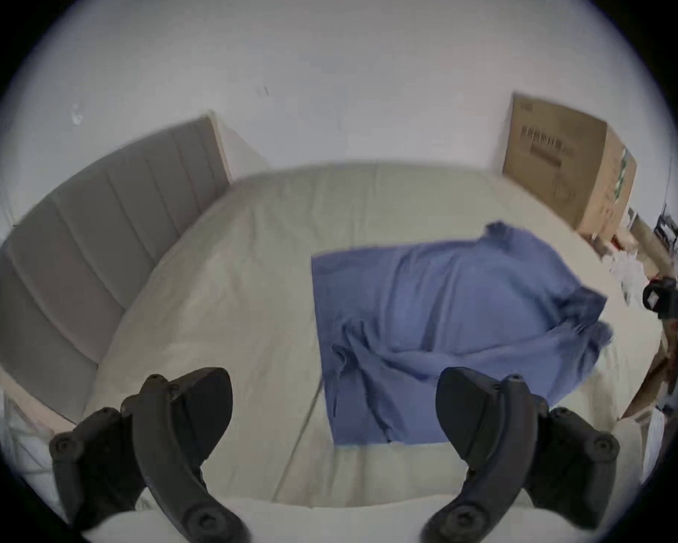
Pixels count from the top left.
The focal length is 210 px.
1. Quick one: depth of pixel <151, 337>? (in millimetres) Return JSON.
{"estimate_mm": 280}
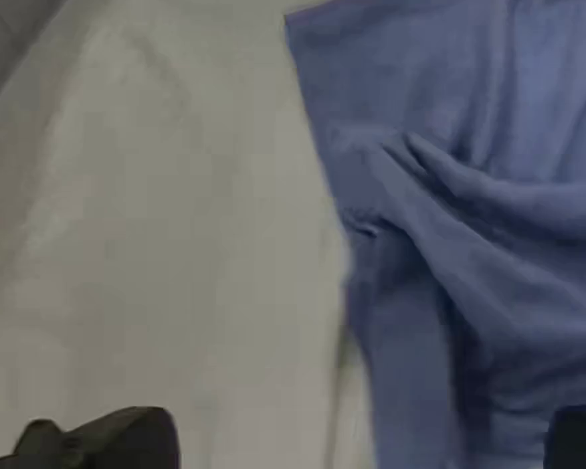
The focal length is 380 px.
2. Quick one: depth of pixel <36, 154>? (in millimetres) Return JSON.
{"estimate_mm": 314}
